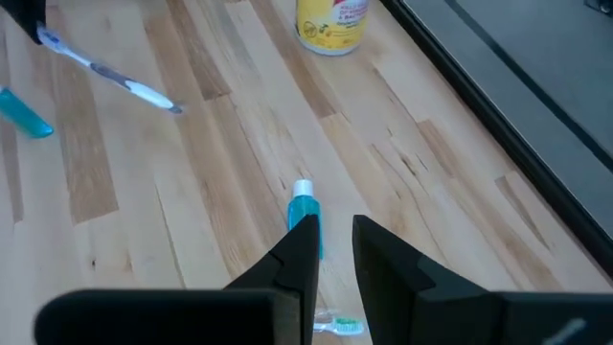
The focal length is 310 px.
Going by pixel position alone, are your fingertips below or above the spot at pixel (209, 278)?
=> Above
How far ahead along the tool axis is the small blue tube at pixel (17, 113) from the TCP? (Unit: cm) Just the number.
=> 24.2
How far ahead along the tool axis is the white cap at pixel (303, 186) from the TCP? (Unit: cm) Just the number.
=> 23.3
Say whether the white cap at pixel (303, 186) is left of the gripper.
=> Yes
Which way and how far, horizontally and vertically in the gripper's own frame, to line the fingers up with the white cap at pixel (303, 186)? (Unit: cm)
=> 1.5 to the left / 8.2 down
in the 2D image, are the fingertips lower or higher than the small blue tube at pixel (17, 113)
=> Lower
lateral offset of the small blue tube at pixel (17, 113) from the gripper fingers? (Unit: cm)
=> 32.5 to the left
